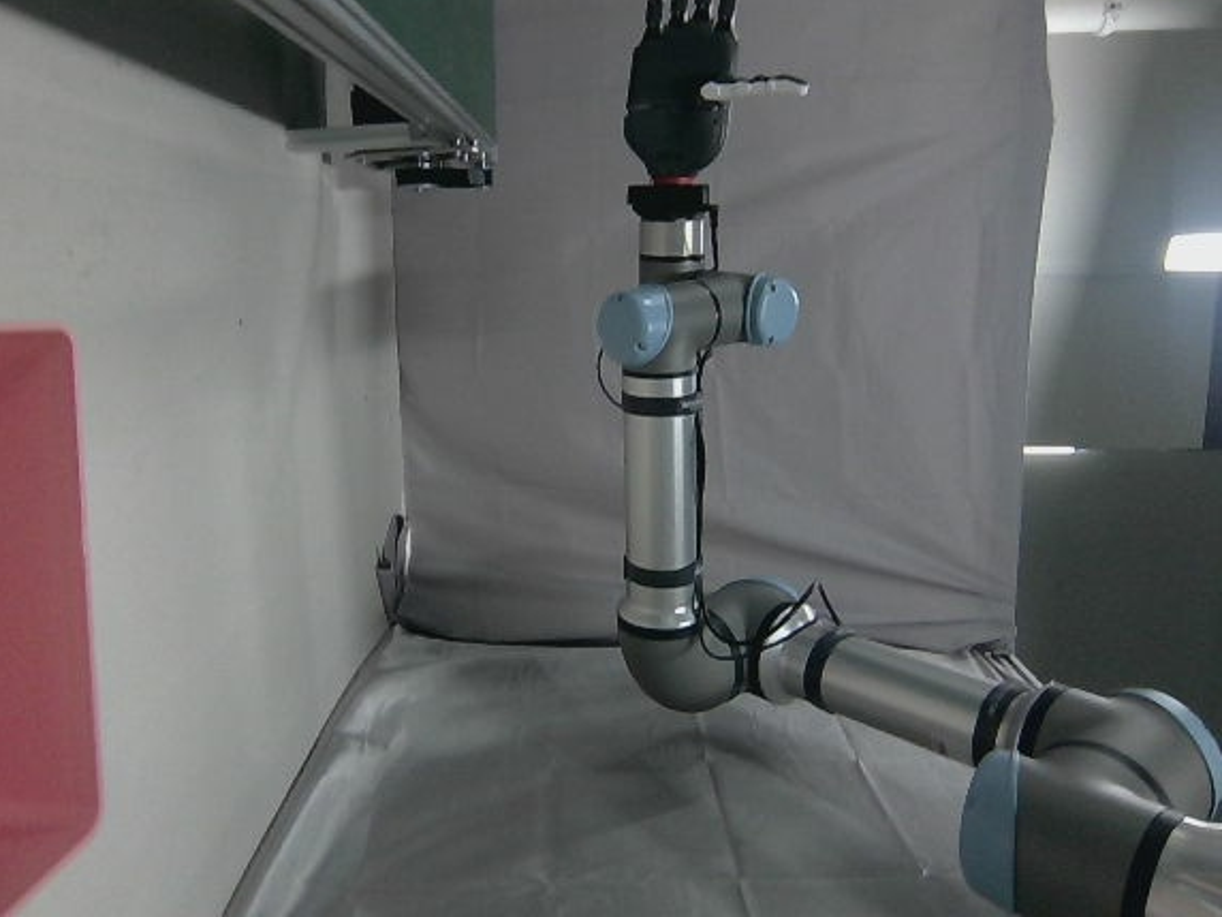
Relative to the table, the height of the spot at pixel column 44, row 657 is 3 in.
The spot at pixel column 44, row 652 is 3 in above the table.
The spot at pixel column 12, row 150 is 0 in above the table.
